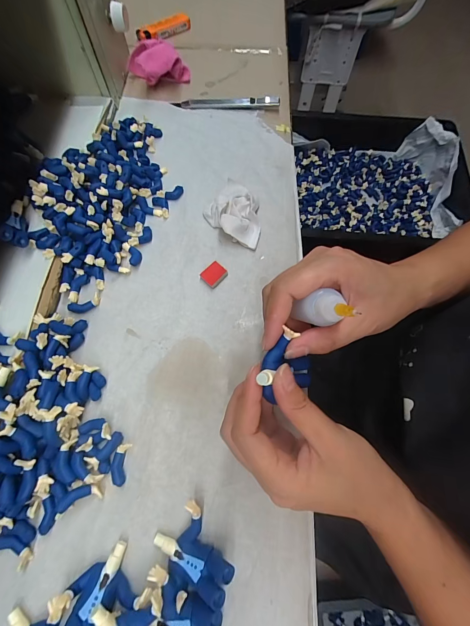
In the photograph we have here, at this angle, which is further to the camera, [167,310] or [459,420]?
[167,310]

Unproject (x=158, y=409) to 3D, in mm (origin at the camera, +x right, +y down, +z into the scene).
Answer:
(-62, 78, 242)

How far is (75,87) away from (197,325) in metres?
0.321

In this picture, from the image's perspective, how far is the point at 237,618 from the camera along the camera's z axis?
7.66 inches

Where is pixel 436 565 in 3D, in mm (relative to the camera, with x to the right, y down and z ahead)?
(122, 153, 180)

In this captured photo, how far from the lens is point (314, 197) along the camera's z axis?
61.9 cm

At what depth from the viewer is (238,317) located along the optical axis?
27.5cm

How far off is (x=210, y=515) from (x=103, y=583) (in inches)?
2.99

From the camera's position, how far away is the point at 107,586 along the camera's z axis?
7.52 inches

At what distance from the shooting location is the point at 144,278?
288 mm

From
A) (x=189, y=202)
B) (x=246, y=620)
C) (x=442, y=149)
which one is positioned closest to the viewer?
(x=246, y=620)

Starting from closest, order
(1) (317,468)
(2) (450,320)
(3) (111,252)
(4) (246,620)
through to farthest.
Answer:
(1) (317,468) → (4) (246,620) → (2) (450,320) → (3) (111,252)

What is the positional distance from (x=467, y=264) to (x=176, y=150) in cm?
31.7

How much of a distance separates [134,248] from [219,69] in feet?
1.184

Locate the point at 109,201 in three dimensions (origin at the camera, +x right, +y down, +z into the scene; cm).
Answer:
(-12.4, -11.0, 29.4)

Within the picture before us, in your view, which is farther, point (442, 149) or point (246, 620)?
point (442, 149)

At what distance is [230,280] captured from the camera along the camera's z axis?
0.287 meters

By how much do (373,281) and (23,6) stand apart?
0.413 metres

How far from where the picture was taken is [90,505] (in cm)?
21.8

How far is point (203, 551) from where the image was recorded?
0.652 feet

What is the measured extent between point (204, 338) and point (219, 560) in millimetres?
157

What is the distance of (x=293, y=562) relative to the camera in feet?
0.680

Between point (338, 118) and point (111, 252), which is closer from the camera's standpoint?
point (111, 252)
